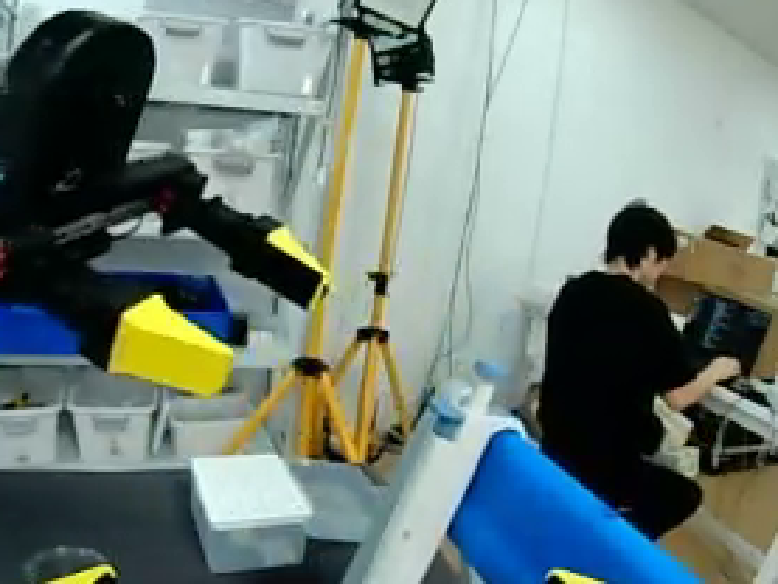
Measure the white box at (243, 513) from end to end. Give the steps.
Physical size ≈ 11.4 cm
Opposite edges: (195, 517), (310, 509)
Size in pixels = sqrt((310 - 195)^2 + (517 - 509)^2) = 115 px
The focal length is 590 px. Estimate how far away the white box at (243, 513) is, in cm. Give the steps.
Depth = focal length * physical size / size in pixels = 590 * 11.4 / 115 = 58.5 cm
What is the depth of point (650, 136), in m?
2.755
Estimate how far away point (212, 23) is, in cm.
155.2
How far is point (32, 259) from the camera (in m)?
0.190
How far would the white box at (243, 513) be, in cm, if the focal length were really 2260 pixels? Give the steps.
Depth = focal length * physical size / size in pixels = 2260 * 11.4 / 115 = 224.0 cm
